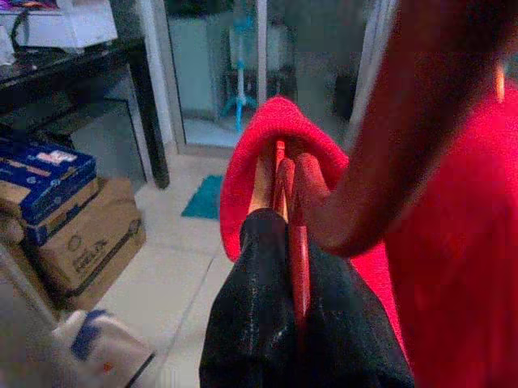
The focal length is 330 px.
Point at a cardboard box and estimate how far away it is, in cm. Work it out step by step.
Location: (74, 256)
Edge pixels: (53, 285), (134, 199)
Size in pixels = √((134 - 53)² + (285 - 199)²) = 118 px
Physical size ≈ 33.5 cm
Distance = focal length · physical size / size in pixels = 330 · 33.5 / 118 = 93.7 cm
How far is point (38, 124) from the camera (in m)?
1.01
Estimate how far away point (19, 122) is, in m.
0.97
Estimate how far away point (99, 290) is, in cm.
96.9
